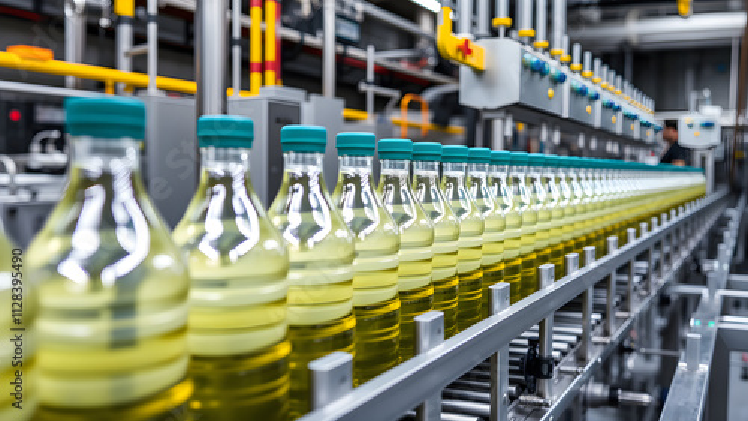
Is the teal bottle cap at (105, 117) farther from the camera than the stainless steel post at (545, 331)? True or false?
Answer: False.
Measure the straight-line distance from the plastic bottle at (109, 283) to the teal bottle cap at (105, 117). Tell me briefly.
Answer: I get 113 mm.
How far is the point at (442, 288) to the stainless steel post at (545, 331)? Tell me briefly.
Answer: I get 232 mm.
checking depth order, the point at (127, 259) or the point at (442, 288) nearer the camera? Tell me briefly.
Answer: Should be the point at (127, 259).
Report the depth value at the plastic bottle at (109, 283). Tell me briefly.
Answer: It's 599 mm away.
